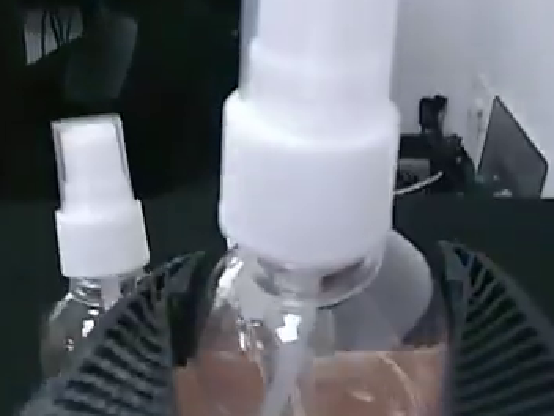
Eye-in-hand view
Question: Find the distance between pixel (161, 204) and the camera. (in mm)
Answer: 373

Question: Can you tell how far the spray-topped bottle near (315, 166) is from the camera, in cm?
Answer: 9.4

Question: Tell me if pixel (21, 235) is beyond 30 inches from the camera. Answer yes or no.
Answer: no

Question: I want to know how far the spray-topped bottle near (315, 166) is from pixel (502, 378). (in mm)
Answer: 36

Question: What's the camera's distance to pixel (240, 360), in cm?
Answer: 11.4

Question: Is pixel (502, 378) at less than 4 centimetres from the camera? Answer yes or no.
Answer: no

